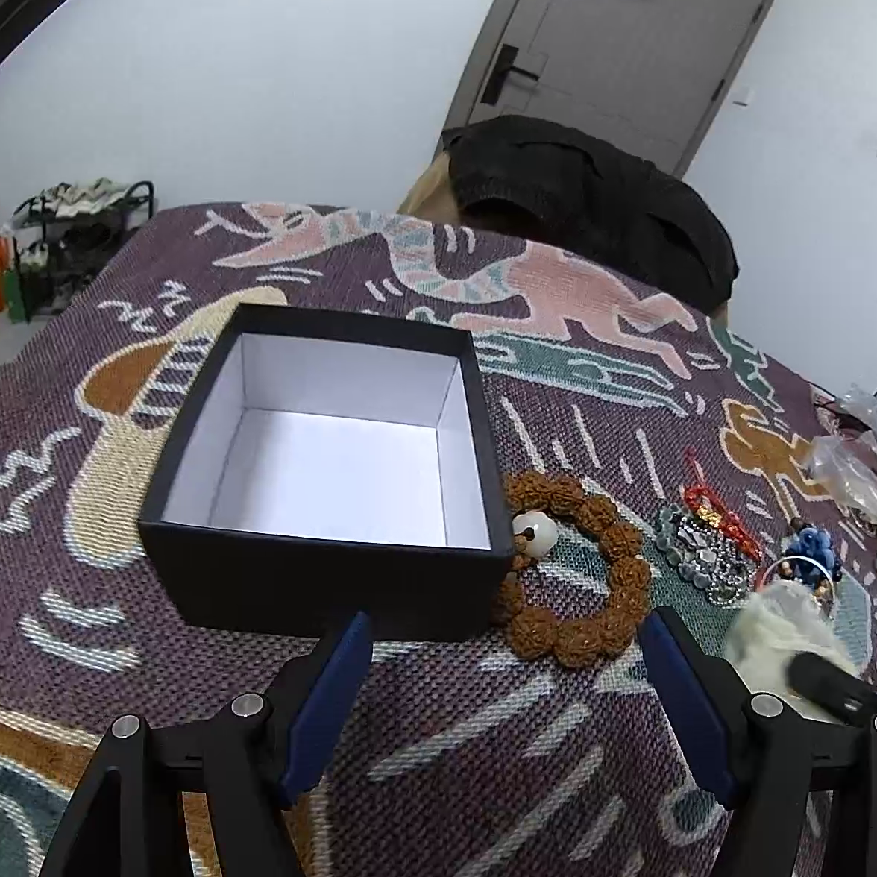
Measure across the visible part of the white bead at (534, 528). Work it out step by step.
Real size ≈ 1.9 cm
Endpoints: (525, 513), (549, 552)
Apparent size = √((549 − 525)² + (552 − 513)²) = 46 px
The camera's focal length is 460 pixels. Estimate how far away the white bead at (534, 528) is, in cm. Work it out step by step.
Distance = focal length × real size / apparent size = 460 × 1.9 / 46 = 19.0 cm
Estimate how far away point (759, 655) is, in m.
0.170
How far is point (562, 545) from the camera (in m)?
0.211
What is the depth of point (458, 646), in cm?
16.3
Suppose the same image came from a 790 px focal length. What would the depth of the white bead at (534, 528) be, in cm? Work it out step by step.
Distance = focal length × real size / apparent size = 790 × 1.9 / 46 = 32.6 cm
